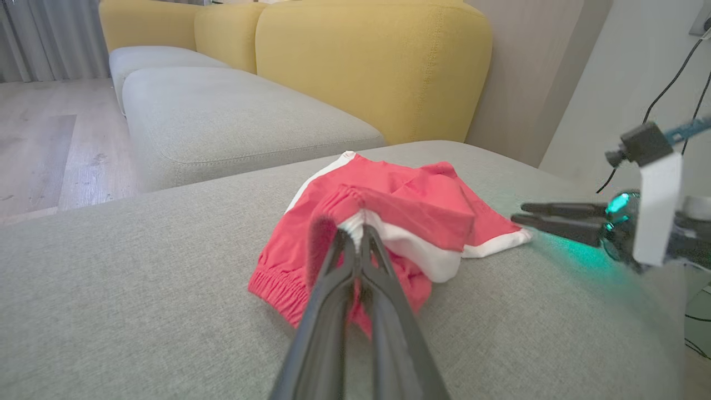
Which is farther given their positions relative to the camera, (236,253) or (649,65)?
(649,65)

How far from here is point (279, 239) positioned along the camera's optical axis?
0.19m

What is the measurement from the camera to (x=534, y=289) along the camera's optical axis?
242 millimetres

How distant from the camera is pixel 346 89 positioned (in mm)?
914

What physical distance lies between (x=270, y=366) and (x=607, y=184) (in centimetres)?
114.5

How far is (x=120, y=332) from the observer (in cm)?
15.9

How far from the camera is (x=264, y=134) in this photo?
1.909 feet

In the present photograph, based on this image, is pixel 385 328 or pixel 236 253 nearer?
pixel 385 328

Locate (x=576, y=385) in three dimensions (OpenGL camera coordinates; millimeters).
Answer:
(153, -120, -179)

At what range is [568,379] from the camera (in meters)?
0.18

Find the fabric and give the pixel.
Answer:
(400, 211)

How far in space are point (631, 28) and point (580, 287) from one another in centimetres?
96.3

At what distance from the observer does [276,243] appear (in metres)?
0.18

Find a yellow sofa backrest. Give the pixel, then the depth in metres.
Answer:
[366,67], 0.822 metres

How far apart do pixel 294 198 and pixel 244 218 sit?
56 mm

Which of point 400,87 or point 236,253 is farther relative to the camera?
point 400,87

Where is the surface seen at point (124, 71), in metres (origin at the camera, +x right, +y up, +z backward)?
(-1.086, 0.659, -1.224)

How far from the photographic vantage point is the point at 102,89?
6.976 feet

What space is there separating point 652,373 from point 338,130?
65.0cm
